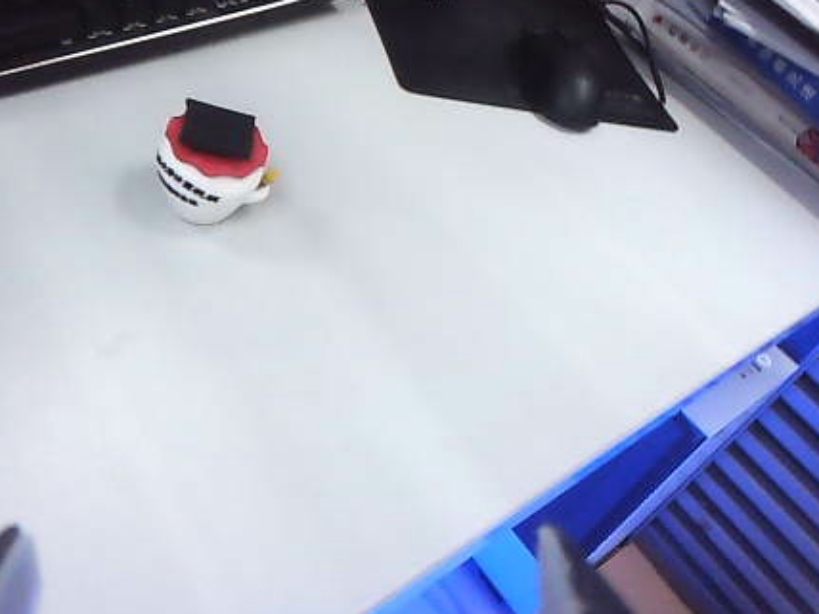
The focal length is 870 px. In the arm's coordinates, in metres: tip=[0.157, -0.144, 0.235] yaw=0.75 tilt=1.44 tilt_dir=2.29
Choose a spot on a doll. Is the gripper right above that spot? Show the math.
Doll: pixel (211, 163)
Spot straight below the gripper: below the image
Gap right in the image ≈ -0.026 m
Gap up in the image ≈ 0.286 m
Image right, in the arm's axes = (cos(yaw), sin(yaw)) = (cos(0.75), sin(0.75)) = (0.732, 0.682)
Image up, in the arm's axes = (-sin(yaw), cos(yaw)) = (-0.682, 0.732)
Move = gap right × image right + gap up × image up = -0.026 × (0.732, 0.682) + 0.286 × (-0.682, 0.732) = (-0.214, 0.192) m
Goal = tip + move = (0.157, -0.144) + (-0.214, 0.192) = (-0.057, 0.048) m
Length of the move = √((-0.214)² + 0.192²) = 0.288 m
Lined up (within 0.02 m)? 0.288 ≥ 0.02, so no
